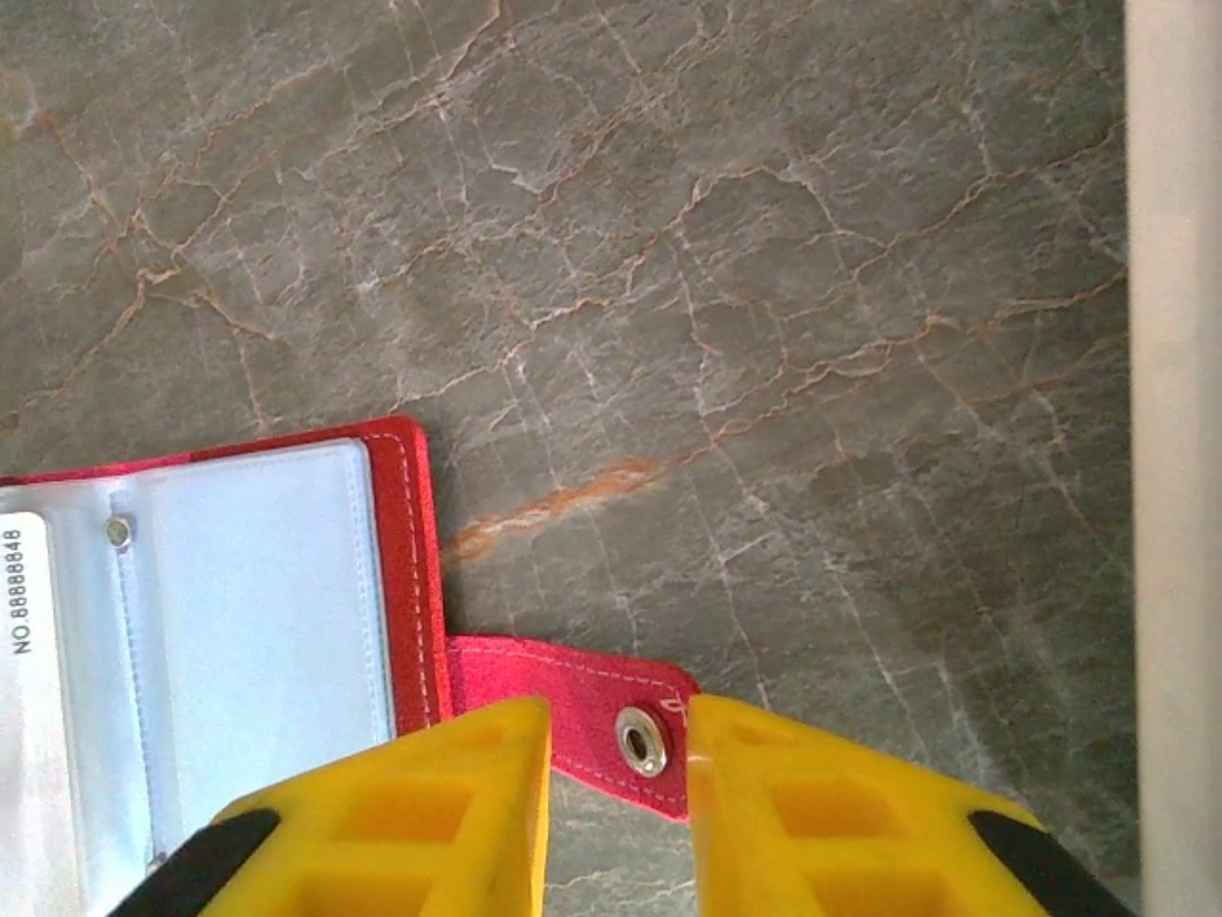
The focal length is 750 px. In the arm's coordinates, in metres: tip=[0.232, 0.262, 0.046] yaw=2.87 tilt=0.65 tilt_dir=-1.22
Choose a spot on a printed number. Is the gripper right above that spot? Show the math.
Printed number: at (20, 591)
Going straight down, the gripper lands at: (697, 679)
Error right in the picture ≈ -0.130 m
Error up in the picture ≈ 0.011 m
Picture right, in the arm's axes = (cos(yaw), sin(yaw)) = (cos(2.87), sin(2.87)) = (-0.963, 0.268)
Picture up, in the arm's axes = (-sin(yaw), cos(yaw)) = (-0.268, -0.963)
Move = error right × picture right + error up × picture up = -0.130 × (-0.963, 0.268) + 0.011 × (-0.268, -0.963) = (0.122, -0.045) m
Target = tip + move = (0.232, 0.262) + (0.122, -0.045) = (0.354, 0.217) m
Distance to move = √(0.122² + (-0.045)²) = 0.130 m
Lined up (within 0.02 m)? 0.130 ≥ 0.02, so no
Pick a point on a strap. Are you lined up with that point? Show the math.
Strap: at (575, 690)
Going straight down, the gripper lands at: (697, 679)
Error right in the picture ≈ -0.021 m
Error up in the picture ≈ -0.004 m
Picture right, in the arm's axes = (cos(yaw), sin(yaw)) = (cos(2.87), sin(2.87)) = (-0.963, 0.268)
Picture up, in the arm's axes = (-sin(yaw), cos(yaw)) = (-0.268, -0.963)
Move = error right × picture right + error up × picture up = -0.021 × (-0.963, 0.268) + (-0.004) × (-0.268, -0.963) = (0.021, -0.002) m
Target = tip + move = (0.232, 0.262) + (0.021, -0.002) = (0.253, 0.260) m
Distance to move = √(0.021² + (-0.002)²) = 0.021 m
Lined up (within 0.02 m)? 0.021 ≥ 0.02, so no
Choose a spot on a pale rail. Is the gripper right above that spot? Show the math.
Pale rail: at (1169, 440)
Going straight down, the gripper lands at: (697, 679)
Error right in the picture ≈ 0.065 m
Error up in the picture ≈ 0.037 m
Picture right, in the arm's axes = (cos(yaw), sin(yaw)) = (cos(2.87), sin(2.87)) = (-0.963, 0.268)
Picture up, in the arm's axes = (-sin(yaw), cos(yaw)) = (-0.268, -0.963)
Move = error right × picture right + error up × picture up = 0.065 × (-0.963, 0.268) + 0.037 × (-0.268, -0.963) = (-0.073, -0.018) m
Target = tip + move = (0.232, 0.262) + (-0.073, -0.018) = (0.159, 0.244) m
Distance to move = √((-0.073)² + (-0.018)²) = 0.075 m
Lined up (within 0.02 m)? 0.075 ≥ 0.02, so no
